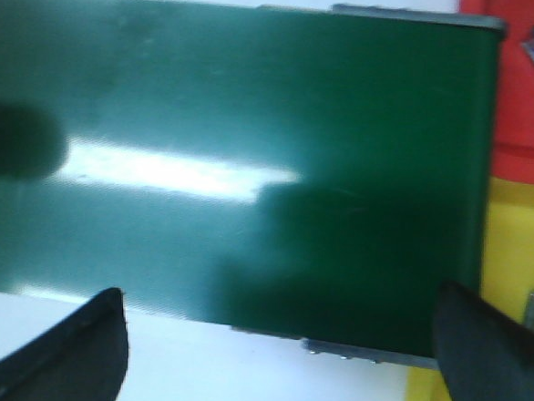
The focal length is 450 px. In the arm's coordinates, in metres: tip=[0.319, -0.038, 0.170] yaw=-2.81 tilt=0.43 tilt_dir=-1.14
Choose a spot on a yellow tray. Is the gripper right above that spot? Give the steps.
Yellow tray: pixel (528, 243)
Spot straight below the gripper: (297, 280)
Offset right in the picture ≈ 0.133 m
Offset up in the picture ≈ 0.012 m
Picture right, in the arm's axes = (cos(yaw), sin(yaw)) = (cos(-2.81), sin(-2.81)) = (-0.946, -0.326)
Picture up, in the arm's axes = (-sin(yaw), cos(yaw)) = (0.326, -0.946)
Move = offset right × picture right + offset up × picture up = 0.133 × (-0.946, -0.326) + 0.012 × (0.326, -0.946) = (-0.122, -0.055) m
Goal = tip + move = (0.319, -0.038) + (-0.122, -0.055) = (0.197, -0.093) m
Distance to move = √((-0.122)² + (-0.055)²) = 0.134 m
Lined up (within 0.02 m)? 0.134 ≥ 0.02, so no
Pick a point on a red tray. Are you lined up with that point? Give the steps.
Red tray: pixel (528, 99)
Spot straight below the gripper: (297, 280)
Offset right in the picture ≈ 0.136 m
Offset up in the picture ≈ 0.096 m
Picture right, in the arm's axes = (cos(yaw), sin(yaw)) = (cos(-2.81), sin(-2.81)) = (-0.946, -0.326)
Picture up, in the arm's axes = (-sin(yaw), cos(yaw)) = (0.326, -0.946)
Move = offset right × picture right + offset up × picture up = 0.136 × (-0.946, -0.326) + 0.096 × (0.326, -0.946) = (-0.097, -0.135) m
Goal = tip + move = (0.319, -0.038) + (-0.097, -0.135) = (0.222, -0.173) m
Distance to move = √((-0.097)² + (-0.135)²) = 0.166 m
Lined up (within 0.02 m)? 0.166 ≥ 0.02, so no
